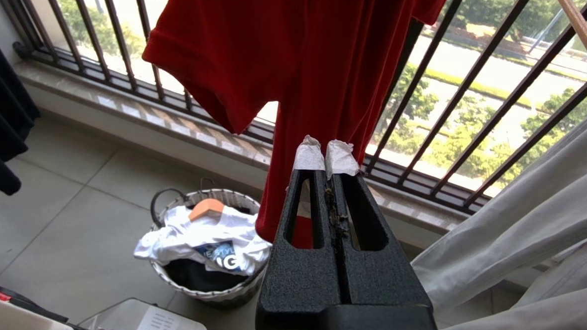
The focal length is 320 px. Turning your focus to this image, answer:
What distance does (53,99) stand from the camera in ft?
4.735

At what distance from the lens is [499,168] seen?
1.009 meters

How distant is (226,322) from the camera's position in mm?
1098

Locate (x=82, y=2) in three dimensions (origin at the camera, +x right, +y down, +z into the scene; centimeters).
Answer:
(-76.6, -59.2, 117.0)

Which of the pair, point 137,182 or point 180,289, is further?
point 137,182

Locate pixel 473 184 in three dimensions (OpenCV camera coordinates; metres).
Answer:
(0.633, 0.069, 1.127)

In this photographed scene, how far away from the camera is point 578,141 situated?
491 mm

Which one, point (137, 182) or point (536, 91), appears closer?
point (536, 91)

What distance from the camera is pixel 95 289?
1.129 meters

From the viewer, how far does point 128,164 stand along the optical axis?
1.479 metres

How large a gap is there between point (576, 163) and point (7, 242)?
167.6 centimetres

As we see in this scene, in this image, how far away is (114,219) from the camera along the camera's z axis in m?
1.301

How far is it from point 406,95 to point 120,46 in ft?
3.535

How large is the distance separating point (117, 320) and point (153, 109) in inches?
31.82

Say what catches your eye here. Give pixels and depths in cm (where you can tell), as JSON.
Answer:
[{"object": "white printed shirt", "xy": [209, 241], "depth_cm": 93.8}, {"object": "garment", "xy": [295, 52]}, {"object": "laundry basket", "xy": [202, 290], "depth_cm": 88.4}]

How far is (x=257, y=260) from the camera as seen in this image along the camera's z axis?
0.900m

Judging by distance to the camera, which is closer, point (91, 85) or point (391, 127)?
point (391, 127)

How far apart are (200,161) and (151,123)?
247 mm
